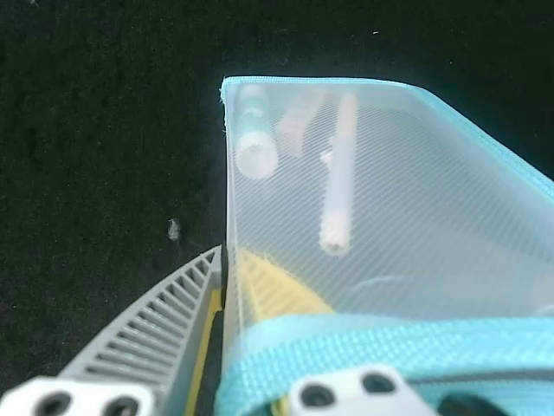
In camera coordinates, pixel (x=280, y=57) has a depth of 257 mm.
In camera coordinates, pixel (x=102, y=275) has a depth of 239 mm.
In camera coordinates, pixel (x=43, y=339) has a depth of 234 mm.
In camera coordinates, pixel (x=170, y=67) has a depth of 254 mm.
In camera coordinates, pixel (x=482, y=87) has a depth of 257 mm.
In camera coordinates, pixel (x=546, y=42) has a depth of 262 mm.
